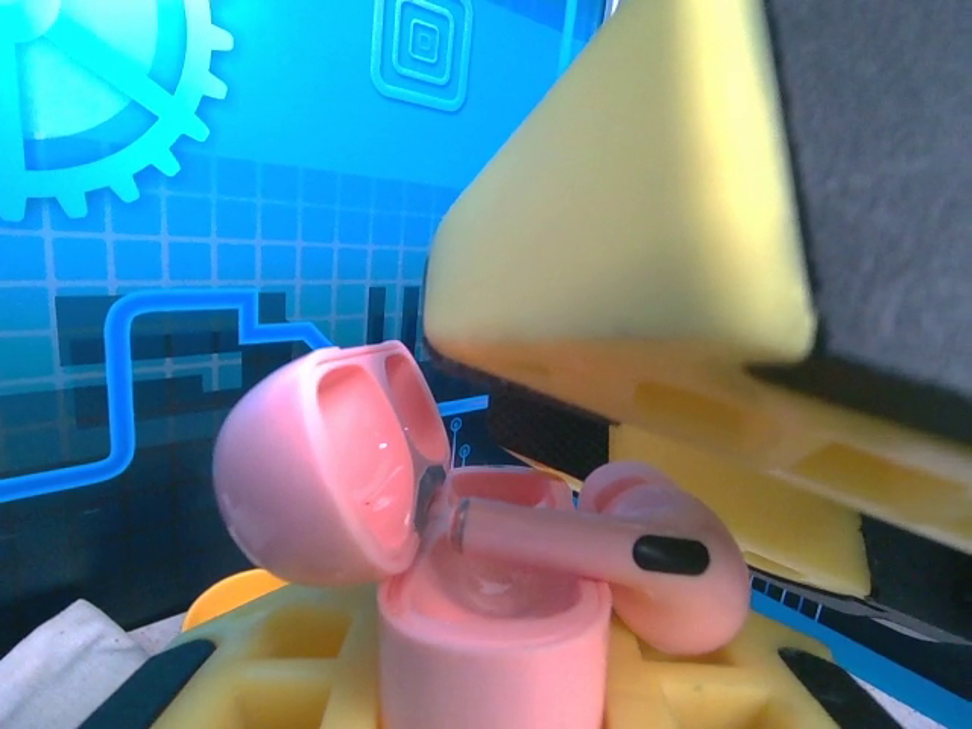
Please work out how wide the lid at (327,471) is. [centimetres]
2 centimetres
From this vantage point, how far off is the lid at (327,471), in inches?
2 inches
